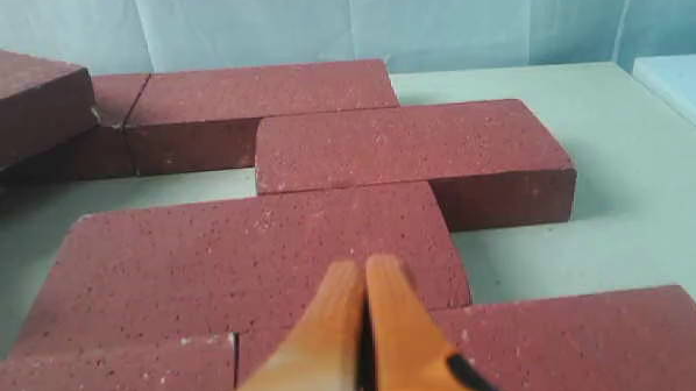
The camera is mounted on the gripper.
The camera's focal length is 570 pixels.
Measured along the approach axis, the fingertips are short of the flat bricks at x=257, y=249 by 0.202m.
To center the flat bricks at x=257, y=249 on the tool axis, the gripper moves 0.065m to the left and 0.106m down.
